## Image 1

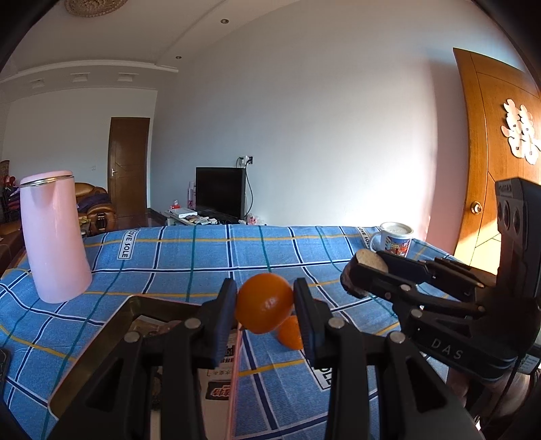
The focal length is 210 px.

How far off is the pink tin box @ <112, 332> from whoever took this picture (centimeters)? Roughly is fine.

17

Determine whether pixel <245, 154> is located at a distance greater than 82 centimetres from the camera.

Yes.

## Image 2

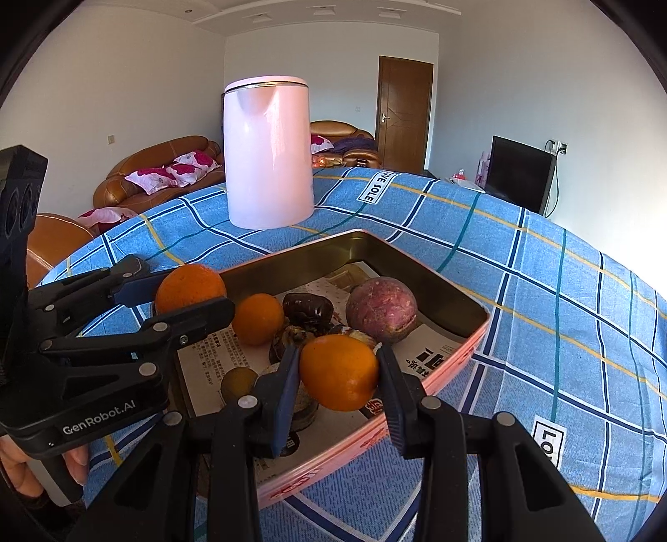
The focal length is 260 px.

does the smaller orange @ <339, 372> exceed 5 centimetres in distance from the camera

Yes.

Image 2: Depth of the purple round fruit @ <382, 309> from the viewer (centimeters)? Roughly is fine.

16

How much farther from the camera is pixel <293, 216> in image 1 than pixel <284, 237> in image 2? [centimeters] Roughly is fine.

125

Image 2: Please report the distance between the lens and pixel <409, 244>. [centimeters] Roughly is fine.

31

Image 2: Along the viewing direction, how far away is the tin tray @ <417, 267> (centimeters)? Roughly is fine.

20

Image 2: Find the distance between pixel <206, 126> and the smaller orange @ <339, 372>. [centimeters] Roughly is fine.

432

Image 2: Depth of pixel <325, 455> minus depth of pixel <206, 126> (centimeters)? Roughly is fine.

-291

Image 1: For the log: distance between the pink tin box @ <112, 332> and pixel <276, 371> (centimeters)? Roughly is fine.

19

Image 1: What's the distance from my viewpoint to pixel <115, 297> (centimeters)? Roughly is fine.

26

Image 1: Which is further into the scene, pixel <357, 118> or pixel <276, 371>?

pixel <357, 118>

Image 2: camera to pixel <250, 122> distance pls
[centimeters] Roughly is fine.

26

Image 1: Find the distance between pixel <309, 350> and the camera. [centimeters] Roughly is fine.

7

